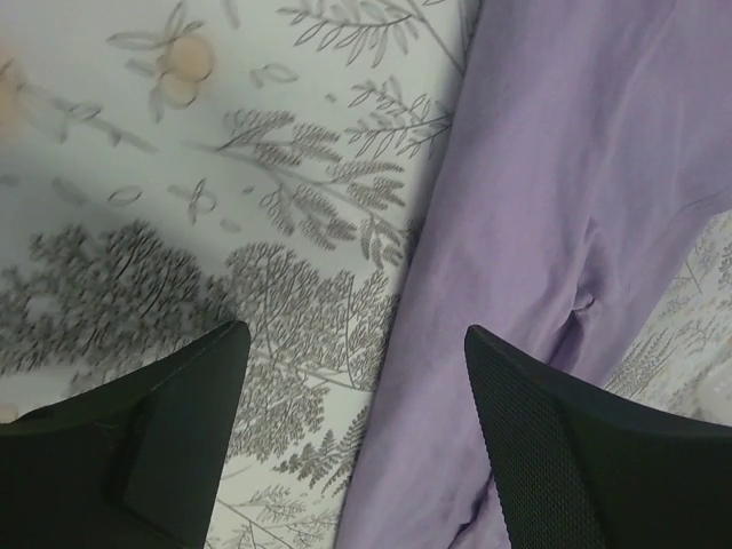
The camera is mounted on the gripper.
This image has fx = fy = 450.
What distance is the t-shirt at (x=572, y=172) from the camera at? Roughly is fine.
0.18 m
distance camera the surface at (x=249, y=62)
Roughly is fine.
0.11 m
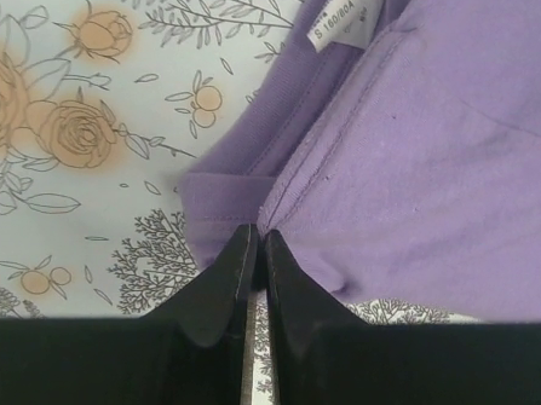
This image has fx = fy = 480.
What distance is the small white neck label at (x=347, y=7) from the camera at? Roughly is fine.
0.17 m
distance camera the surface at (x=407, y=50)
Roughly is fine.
0.17 m
